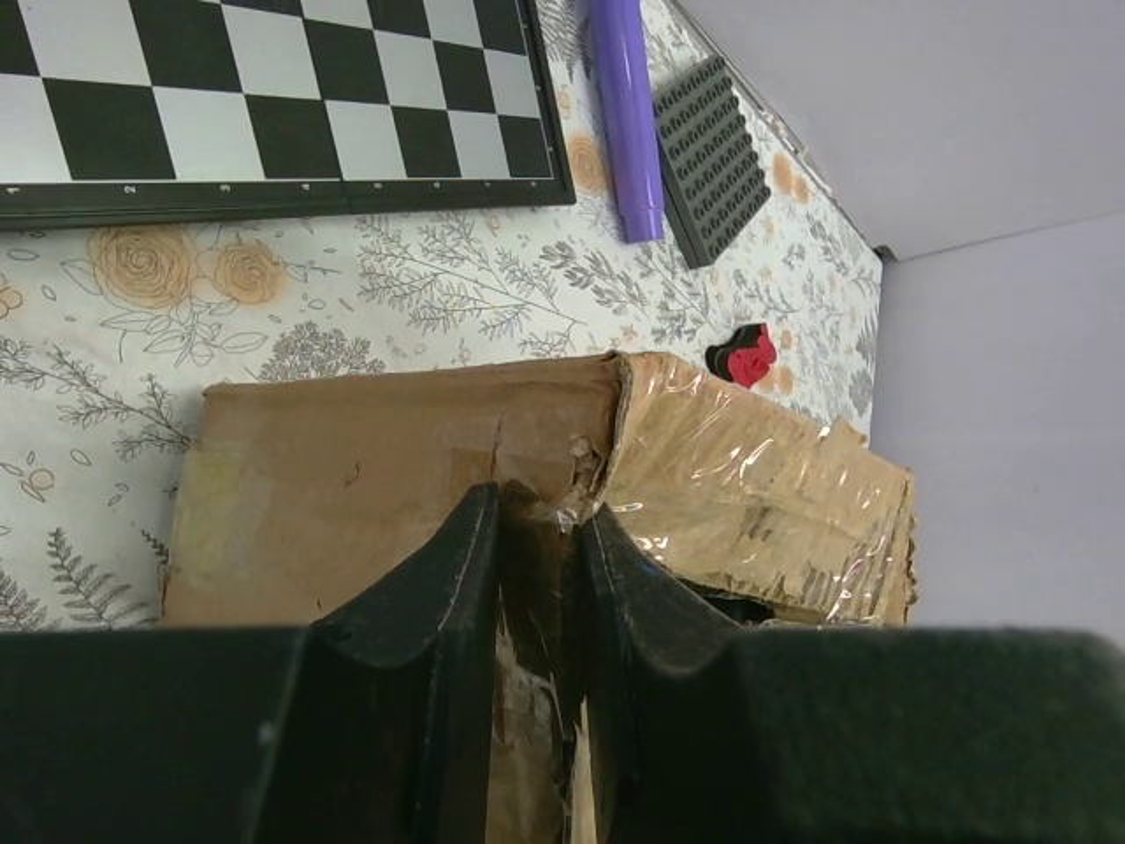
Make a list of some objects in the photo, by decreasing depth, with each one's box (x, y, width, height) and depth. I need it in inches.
red and black object: [705, 324, 72, 65], 21.9 in
purple tube: [591, 0, 73, 243], 17.6 in
black and white checkerboard: [0, 0, 573, 227], 9.8 in

